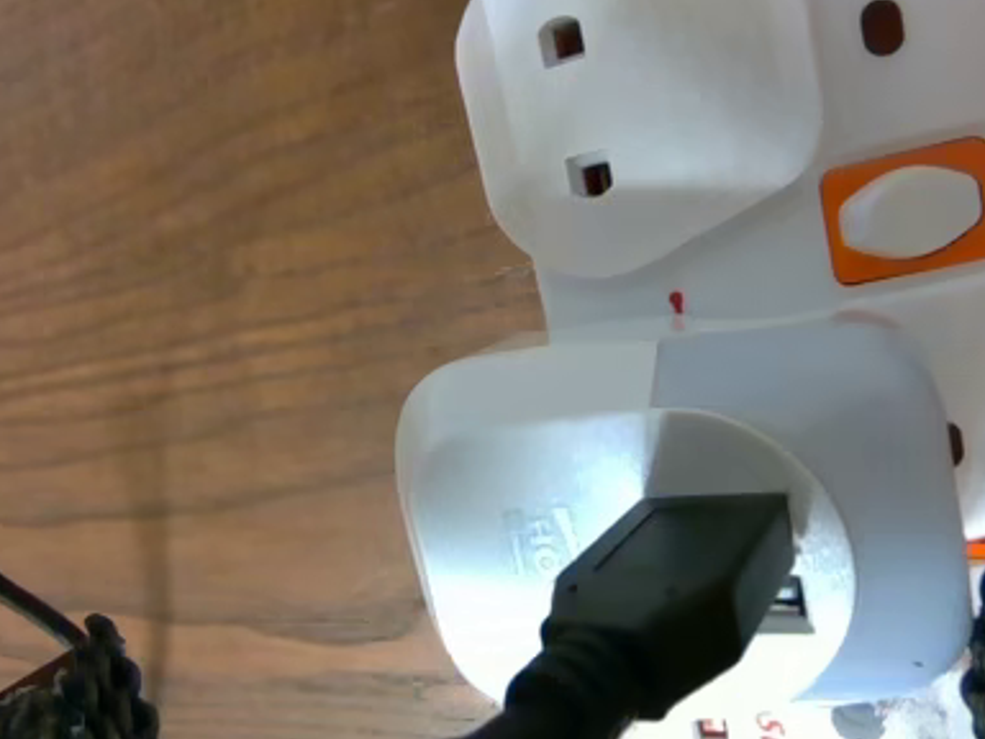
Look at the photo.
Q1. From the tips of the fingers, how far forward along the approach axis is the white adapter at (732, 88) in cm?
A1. 3.9 cm

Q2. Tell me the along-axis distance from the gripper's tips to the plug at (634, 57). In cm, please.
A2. 4.5 cm

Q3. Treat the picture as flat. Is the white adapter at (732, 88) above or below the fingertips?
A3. above

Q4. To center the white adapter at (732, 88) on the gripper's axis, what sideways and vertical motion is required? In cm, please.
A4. right by 2.6 cm, then up by 6.1 cm

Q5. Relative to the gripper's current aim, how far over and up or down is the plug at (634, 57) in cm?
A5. right by 1.4 cm, then up by 6.4 cm

